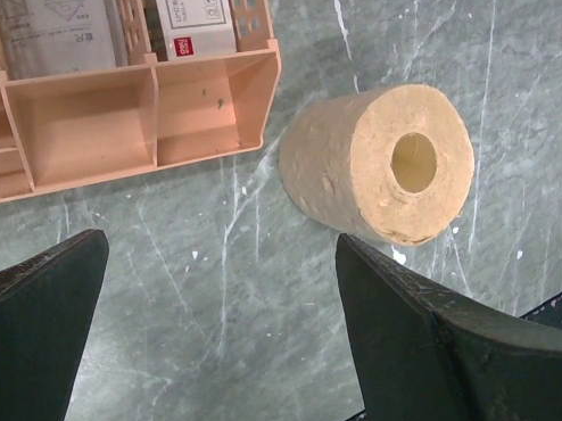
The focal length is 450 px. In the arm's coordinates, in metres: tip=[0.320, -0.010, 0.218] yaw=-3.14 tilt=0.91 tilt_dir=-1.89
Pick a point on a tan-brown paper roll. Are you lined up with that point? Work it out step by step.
Tan-brown paper roll: at (378, 164)
Where the gripper would land if it went straight down: (140, 208)
Gap right in the image ≈ 0.140 m
Gap up in the image ≈ 0.032 m
Image right, in the arm's axes = (cos(yaw), sin(yaw)) = (cos(-3.14), sin(-3.14)) = (-1.000, -0.002)
Image up, in the arm's axes = (-sin(yaw), cos(yaw)) = (0.002, -1.000)
Move = gap right × image right + gap up × image up = 0.140 × (-1.000, -0.002) + 0.032 × (0.002, -1.000) = (-0.140, -0.032) m
Goal = tip + move = (0.320, -0.010) + (-0.140, -0.032) = (0.180, -0.042) m
Distance to move = √((-0.140)² + (-0.032)²) = 0.144 m
Lined up (within 0.02 m)? 0.144 ≥ 0.02, so no
